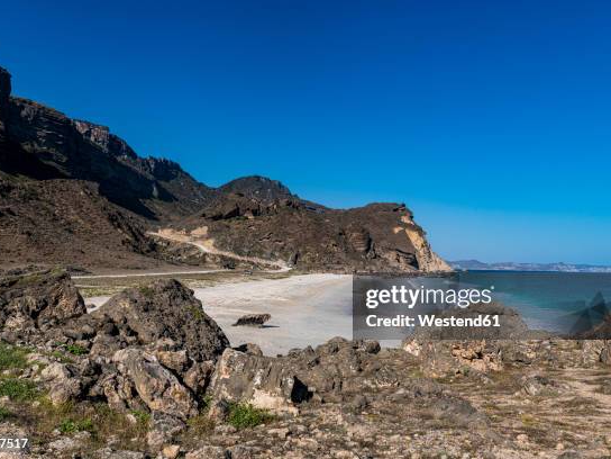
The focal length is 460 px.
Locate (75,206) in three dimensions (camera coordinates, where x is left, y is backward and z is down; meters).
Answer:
(39.64, -77.57, -3.95)

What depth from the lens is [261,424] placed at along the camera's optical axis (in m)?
7.42

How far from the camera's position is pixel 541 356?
1527 cm

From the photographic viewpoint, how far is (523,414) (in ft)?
28.7

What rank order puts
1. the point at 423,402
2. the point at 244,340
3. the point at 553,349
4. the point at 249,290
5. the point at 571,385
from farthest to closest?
the point at 249,290, the point at 244,340, the point at 553,349, the point at 571,385, the point at 423,402

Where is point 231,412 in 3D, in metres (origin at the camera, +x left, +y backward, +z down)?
(1.24, -7.62, 3.06)

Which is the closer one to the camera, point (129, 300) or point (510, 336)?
point (129, 300)

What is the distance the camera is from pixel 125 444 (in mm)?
6300

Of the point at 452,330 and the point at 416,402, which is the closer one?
the point at 416,402

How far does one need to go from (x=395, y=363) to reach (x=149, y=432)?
9623 millimetres

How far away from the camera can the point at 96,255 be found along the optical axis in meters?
64.9

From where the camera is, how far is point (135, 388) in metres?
7.80

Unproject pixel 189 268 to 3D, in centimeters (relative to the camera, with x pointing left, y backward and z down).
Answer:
(2011, -7833, 672)

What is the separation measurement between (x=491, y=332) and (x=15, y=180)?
8149cm

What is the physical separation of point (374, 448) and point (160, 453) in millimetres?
3021

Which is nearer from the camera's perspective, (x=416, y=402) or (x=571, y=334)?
(x=416, y=402)

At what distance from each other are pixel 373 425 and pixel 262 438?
1.94 metres

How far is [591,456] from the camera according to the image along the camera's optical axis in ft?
21.3

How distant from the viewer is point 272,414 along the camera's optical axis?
7852 mm

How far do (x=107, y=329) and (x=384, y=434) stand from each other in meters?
8.99

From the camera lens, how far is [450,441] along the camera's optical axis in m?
6.99

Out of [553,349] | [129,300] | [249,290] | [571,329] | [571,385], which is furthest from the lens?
[249,290]

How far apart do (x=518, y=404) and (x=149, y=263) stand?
6663cm
